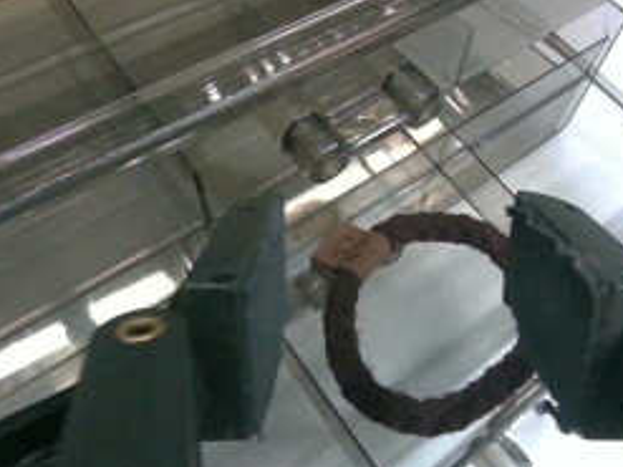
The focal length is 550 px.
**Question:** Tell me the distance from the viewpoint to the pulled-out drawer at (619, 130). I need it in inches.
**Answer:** 8.8 inches.

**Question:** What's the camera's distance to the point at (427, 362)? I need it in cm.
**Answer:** 17.7 centimetres.

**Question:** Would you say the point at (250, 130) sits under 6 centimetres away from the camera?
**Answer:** Nope.

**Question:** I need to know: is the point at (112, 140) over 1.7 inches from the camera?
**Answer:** Yep.

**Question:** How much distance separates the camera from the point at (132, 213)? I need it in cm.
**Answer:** 20.2 centimetres.

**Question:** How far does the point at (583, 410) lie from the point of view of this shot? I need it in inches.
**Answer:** 3.0 inches.

